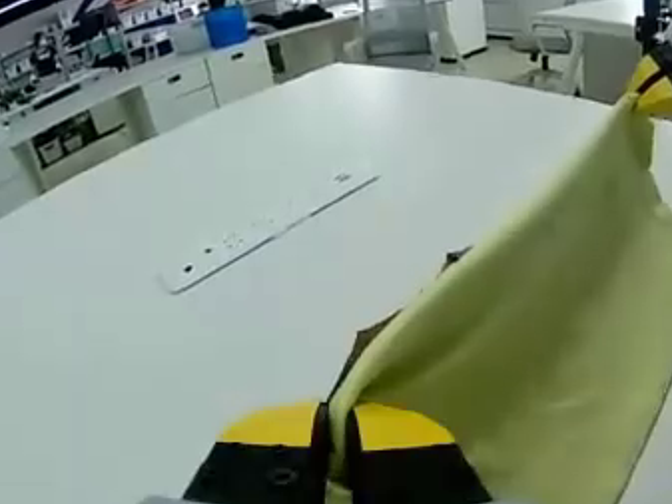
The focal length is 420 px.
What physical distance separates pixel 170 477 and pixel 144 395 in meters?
0.08

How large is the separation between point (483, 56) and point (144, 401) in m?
4.59

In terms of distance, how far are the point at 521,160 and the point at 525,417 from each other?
40.2 cm

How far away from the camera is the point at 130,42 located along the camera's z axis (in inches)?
177.61

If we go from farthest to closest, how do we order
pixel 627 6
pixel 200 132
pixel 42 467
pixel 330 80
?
pixel 627 6, pixel 330 80, pixel 200 132, pixel 42 467

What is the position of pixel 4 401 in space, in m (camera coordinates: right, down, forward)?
(-0.327, 0.156, 0.304)

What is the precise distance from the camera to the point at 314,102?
83.7 centimetres

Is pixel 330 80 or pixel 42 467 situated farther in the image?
pixel 330 80

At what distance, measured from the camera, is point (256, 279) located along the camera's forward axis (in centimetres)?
40.4

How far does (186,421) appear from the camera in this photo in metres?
0.28

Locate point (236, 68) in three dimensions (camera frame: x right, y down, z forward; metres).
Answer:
(-0.573, -1.047, 2.210)

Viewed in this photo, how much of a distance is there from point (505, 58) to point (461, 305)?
14.857ft

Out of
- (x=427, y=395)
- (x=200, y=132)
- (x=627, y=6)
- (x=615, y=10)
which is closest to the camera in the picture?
(x=427, y=395)

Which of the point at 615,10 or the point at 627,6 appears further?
the point at 627,6

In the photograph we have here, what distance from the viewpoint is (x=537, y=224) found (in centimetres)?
18.0

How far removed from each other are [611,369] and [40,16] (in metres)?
7.57

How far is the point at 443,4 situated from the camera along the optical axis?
3.29 m

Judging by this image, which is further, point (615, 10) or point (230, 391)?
point (615, 10)

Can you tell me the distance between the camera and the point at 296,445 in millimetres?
88

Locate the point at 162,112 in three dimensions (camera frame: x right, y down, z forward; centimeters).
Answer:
(-93.5, -74.1, 204.3)

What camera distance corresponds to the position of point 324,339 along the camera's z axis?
1.076 ft

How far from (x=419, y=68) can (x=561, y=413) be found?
2.55 meters

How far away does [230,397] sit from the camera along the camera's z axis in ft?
0.97
